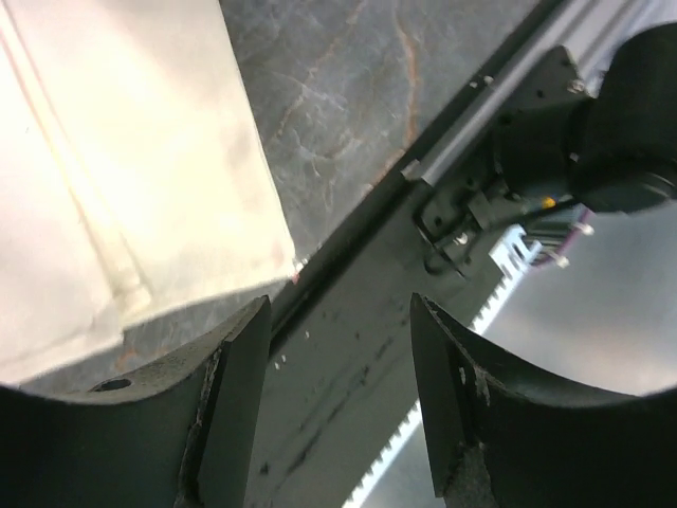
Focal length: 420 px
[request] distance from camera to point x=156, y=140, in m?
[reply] 0.202 m
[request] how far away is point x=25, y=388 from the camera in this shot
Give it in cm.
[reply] 19.4 cm
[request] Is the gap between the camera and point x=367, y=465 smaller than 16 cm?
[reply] No
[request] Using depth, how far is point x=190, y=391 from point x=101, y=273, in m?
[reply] 0.159 m
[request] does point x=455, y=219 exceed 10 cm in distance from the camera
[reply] Yes
